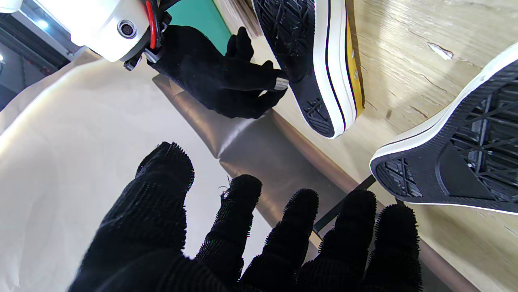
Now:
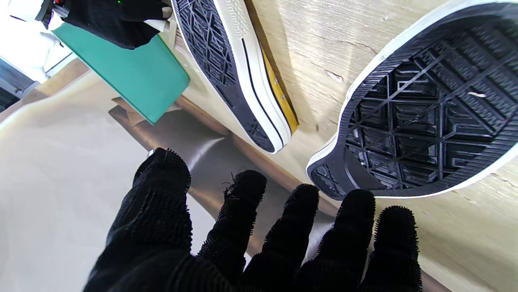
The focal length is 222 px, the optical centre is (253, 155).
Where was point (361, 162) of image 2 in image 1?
[469, 163]
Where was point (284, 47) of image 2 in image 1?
[375, 10]
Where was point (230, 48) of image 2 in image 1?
[313, 8]
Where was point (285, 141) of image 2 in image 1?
[348, 126]
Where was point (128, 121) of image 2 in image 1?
[171, 89]
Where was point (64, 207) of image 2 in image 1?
[108, 166]
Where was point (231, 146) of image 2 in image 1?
[272, 125]
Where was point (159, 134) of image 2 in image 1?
[199, 105]
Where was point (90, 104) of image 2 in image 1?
[136, 69]
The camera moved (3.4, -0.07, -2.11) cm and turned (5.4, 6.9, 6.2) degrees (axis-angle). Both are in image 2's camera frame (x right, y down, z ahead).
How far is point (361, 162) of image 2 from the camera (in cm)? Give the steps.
Same point in image 1: (469, 163)
Lens distortion: small
With the camera's turn undone = (469, 163) rotated by (-5.4, -6.9, -6.2) degrees = (423, 162)
Shift in x = 423 − 361 = 62 px
Pixels from centre = 423 − 253 = 170 px
Depth = (focal length × move right − pixels from centre × move ahead) / shift = (222 × 3.4 − 170 × (-2.11)) / 62 = (754.8 − (-358.7)) / 62 = 1113.5 / 62 = 18.0 cm
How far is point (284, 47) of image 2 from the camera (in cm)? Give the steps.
Same point in image 1: (375, 10)
Lens distortion: small
With the camera's turn undone = (375, 10) rotated by (-5.4, -6.9, -6.2) degrees = (324, 35)
Shift in x = 324 − 284 = 40 px
Pixels from centre = 324 − 253 = 71 px
Depth = (focal length × move right − pixels from centre × move ahead) / shift = (222 × 3.4 − 71 × (-2.11)) / 40 = (754.8 − (-149.81)) / 40 = 904.61 / 40 = 22.6 cm
